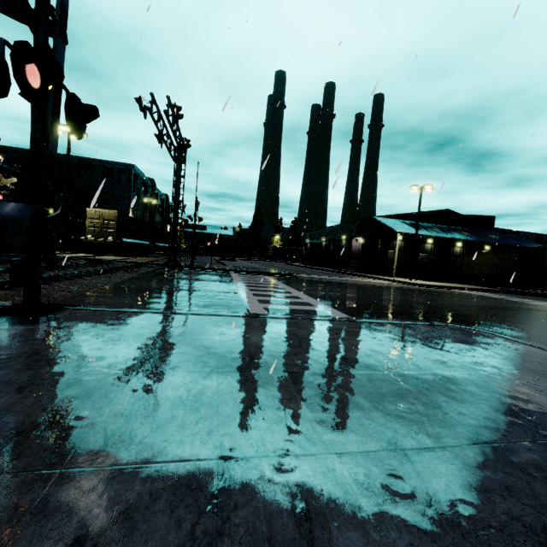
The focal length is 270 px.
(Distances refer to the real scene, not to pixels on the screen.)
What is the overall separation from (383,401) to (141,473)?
2.02m

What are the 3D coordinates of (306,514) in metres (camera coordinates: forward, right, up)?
(1.34, 0.16, -1.18)

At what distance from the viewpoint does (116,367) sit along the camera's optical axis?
274cm

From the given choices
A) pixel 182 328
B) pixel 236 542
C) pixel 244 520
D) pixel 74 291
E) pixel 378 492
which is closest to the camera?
pixel 236 542

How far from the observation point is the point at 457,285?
26938 mm

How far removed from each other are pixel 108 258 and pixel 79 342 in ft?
66.2

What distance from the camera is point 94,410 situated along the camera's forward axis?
6.58 feet

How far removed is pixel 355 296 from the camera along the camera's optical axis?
1295 cm

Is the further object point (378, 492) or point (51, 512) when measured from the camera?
point (378, 492)

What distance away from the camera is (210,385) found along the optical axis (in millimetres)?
2529

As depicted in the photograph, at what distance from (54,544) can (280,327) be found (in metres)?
3.87

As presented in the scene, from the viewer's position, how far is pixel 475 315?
33.1 ft

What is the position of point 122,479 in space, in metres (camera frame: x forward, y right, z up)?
(1.45, -0.80, -1.09)

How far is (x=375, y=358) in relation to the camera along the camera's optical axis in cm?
368

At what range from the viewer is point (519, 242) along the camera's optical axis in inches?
1480

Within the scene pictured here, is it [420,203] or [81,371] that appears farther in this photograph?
[420,203]

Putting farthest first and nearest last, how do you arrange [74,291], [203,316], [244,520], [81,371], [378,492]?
[74,291] → [203,316] → [81,371] → [378,492] → [244,520]

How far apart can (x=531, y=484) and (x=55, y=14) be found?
807cm

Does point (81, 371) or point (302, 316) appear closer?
point (81, 371)

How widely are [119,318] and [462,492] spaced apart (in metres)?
4.71

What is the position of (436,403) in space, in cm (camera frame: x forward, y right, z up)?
(257, 153, -122)

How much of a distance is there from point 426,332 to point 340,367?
326 cm

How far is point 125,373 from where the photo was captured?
263cm
